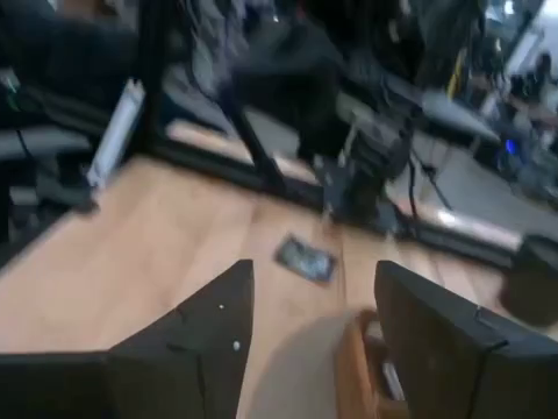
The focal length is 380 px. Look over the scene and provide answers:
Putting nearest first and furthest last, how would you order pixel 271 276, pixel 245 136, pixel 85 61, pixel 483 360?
pixel 483 360 → pixel 271 276 → pixel 245 136 → pixel 85 61

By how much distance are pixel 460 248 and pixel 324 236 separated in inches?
9.78

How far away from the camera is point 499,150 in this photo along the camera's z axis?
4.401m

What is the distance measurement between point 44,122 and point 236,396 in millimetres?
638

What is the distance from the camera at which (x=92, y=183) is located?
49.1 cm

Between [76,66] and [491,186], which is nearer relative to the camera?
[76,66]

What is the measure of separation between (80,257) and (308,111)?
0.281 meters

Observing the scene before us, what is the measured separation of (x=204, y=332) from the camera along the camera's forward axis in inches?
2.52

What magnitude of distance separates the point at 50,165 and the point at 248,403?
2.536ft

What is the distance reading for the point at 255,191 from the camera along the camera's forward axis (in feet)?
1.989

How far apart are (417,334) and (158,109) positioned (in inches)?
21.82

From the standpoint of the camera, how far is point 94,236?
412 mm

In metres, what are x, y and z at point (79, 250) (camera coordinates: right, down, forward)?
(-0.204, 0.042, 0.388)

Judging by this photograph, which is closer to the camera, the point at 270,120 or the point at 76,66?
the point at 270,120

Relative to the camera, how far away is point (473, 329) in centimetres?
6.6

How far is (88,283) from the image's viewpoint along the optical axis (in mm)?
357

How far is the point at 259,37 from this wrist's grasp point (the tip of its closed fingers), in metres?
0.184

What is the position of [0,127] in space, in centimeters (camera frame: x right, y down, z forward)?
(-63.5, -18.7, 86.5)

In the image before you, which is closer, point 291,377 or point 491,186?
point 291,377

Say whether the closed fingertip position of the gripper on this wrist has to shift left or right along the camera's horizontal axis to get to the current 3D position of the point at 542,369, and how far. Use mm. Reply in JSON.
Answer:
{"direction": "right", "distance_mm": 23}

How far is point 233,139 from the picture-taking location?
716 mm

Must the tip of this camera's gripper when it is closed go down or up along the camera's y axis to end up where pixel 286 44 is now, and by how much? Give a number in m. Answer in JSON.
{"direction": "up", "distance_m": 0.121}

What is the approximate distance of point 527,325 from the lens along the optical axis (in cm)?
51.8

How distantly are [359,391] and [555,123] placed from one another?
485.8 cm

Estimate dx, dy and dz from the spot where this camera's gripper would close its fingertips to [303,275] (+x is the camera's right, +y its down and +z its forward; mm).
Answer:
(19, 61, 354)

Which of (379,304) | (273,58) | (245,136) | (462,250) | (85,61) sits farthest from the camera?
(85,61)

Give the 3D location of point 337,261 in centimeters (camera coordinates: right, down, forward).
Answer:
(8.0, 7.0, 51.2)
